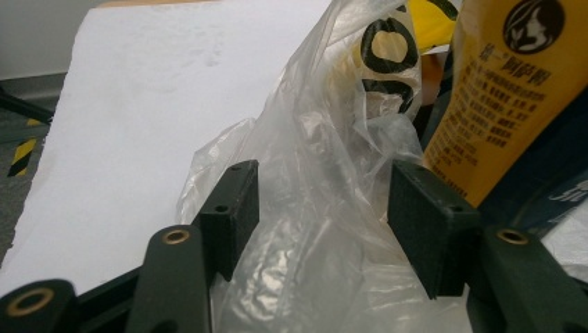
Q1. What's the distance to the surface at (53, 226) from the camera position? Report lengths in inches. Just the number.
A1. 5.9

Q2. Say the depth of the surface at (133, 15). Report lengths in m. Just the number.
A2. 0.358

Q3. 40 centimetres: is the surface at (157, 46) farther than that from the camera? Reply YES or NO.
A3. NO.

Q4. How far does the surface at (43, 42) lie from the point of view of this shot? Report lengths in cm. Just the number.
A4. 115.5

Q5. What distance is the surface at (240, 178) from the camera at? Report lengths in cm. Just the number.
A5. 9.3

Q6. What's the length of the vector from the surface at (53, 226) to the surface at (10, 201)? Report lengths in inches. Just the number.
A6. 40.1

